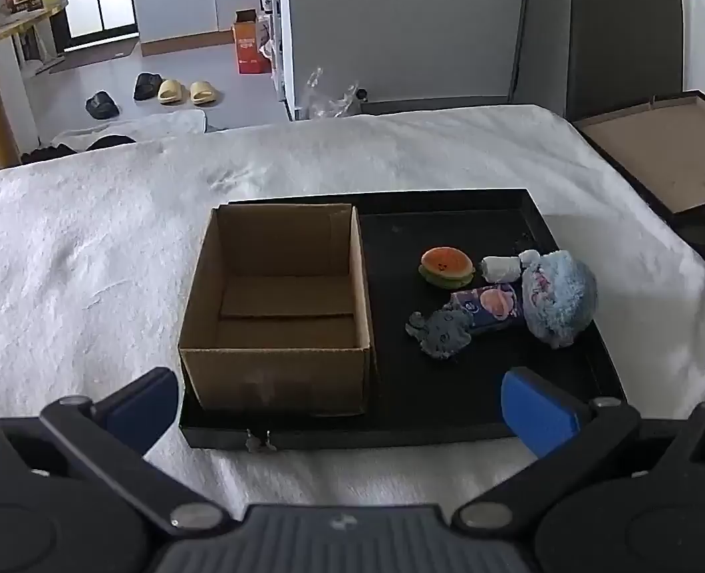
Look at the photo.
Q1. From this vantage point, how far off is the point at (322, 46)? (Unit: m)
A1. 1.607 meters.

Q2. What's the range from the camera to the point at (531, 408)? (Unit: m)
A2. 0.117 meters.

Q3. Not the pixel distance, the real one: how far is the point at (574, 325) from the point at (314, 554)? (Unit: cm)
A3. 46.0 centimeters.

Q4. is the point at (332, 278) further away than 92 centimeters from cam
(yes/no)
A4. No.

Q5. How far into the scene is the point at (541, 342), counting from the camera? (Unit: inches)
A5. 19.1 inches.

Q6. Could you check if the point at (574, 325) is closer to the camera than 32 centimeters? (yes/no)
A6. No.

